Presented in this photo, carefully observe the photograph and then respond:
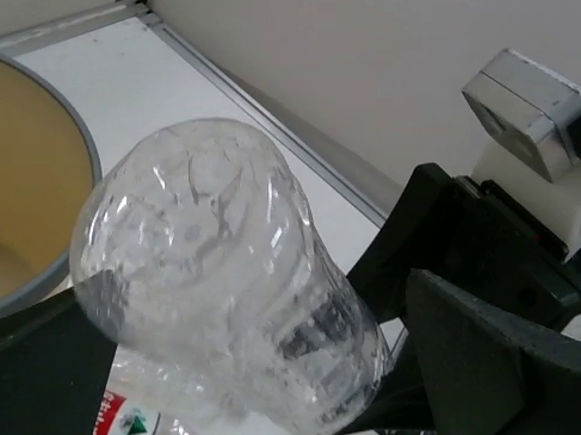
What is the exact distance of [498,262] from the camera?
201 millimetres

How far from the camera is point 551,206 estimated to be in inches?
7.43

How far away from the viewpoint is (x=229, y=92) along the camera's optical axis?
84.1 cm

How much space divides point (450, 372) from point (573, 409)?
0.05 metres

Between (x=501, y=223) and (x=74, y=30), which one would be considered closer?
(x=501, y=223)

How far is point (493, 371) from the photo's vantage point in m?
0.09

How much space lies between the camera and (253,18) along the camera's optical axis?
32.25 inches

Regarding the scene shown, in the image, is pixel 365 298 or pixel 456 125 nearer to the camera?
pixel 365 298

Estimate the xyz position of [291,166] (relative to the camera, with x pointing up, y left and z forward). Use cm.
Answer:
(8.8, -0.2, 81.0)

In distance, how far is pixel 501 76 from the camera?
175 mm

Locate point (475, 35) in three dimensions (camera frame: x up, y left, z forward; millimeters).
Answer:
(262, -265, 676)

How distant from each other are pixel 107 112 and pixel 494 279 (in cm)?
62.7

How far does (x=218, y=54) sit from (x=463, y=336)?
0.86 metres

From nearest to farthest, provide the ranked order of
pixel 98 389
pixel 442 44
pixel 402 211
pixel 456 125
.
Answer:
pixel 98 389, pixel 402 211, pixel 442 44, pixel 456 125

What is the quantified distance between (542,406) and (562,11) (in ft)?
2.28

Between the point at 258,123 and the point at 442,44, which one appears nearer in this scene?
the point at 442,44

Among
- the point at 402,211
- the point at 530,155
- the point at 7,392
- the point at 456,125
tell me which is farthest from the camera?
the point at 456,125

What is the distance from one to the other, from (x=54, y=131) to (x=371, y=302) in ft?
0.92

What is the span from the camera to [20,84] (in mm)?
356

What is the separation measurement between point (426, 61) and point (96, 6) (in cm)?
57.0

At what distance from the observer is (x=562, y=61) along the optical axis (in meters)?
0.64

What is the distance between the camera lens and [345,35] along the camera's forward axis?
2.497 feet

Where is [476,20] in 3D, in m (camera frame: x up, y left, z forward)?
(0.279, -0.263, 0.667)
